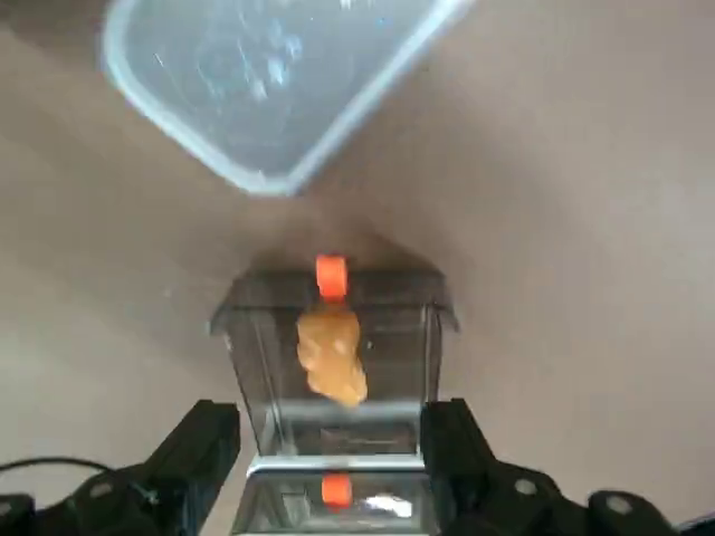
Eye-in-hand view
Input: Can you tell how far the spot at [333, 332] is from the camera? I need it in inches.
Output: 9.3
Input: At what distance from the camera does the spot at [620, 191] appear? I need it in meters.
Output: 0.223
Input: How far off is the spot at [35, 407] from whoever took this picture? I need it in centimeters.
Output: 34.3
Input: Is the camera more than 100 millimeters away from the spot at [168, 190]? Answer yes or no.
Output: yes
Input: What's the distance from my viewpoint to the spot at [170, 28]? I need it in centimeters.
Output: 19.6
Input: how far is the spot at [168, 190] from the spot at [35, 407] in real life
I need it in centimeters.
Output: 24.1
